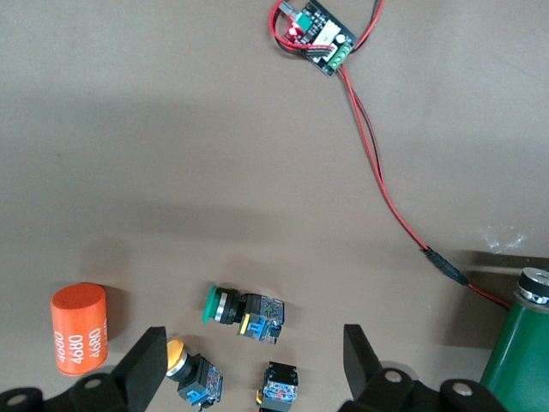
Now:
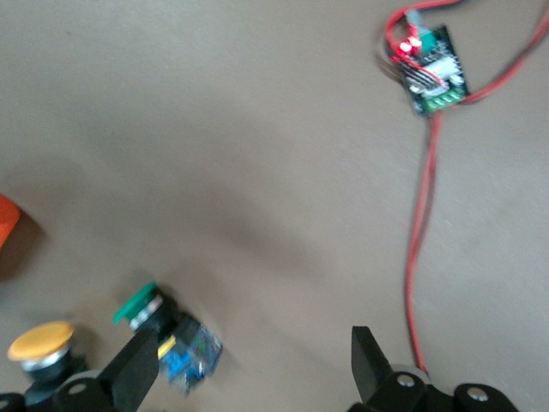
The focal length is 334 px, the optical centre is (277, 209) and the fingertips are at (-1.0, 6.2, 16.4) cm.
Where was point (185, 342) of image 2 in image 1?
[256, 312]
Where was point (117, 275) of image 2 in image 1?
[188, 292]
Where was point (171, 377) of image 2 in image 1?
[259, 336]
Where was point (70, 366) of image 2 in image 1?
[195, 363]
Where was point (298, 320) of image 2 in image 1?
[324, 259]
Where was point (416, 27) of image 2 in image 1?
[290, 14]
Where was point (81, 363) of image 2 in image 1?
[199, 358]
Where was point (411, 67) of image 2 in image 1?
[304, 49]
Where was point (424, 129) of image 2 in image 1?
[338, 81]
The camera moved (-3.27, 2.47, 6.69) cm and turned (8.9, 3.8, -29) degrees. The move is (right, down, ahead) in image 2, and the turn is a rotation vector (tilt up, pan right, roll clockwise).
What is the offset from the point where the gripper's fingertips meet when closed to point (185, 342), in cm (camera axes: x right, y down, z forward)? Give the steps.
Match in image 1: (256, 312)
Lens distortion: small, but the parallax is too slight for a reliable depth
Estimated depth ≈ 23.6 cm
Right of the camera = (x - centre x) * depth / focal length = (185 - 277) * 23.6 / 334 = -6.5 cm
Down from the camera = (y - centre y) * depth / focal length = (342 - 209) * 23.6 / 334 = 9.4 cm
Offset = (right, down, depth) - fingertips = (-6.5, 9.4, 23.6) - (-1.0, 6.2, 16.4) = (-5.5, 3.2, 7.2) cm
Between the fingers? no
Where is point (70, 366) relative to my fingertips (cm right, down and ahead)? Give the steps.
Match in image 1: (195, 363)
Lens distortion: small
With the camera's turn undone = (195, 363) rotated by (-8.9, -3.8, 29) degrees = (79, 360)
Shift in x = 79 - 70 = 9 px, too small to triangulate
Estimated depth ≈ 25.7 cm
Right of the camera ≈ -16.1 cm
Down from the camera ≈ 12.2 cm
Offset = (right, down, depth) - fingertips = (-16.1, 12.2, 25.7) - (-1.0, 6.2, 16.4) = (-15.1, 6.0, 9.3) cm
Between the fingers? no
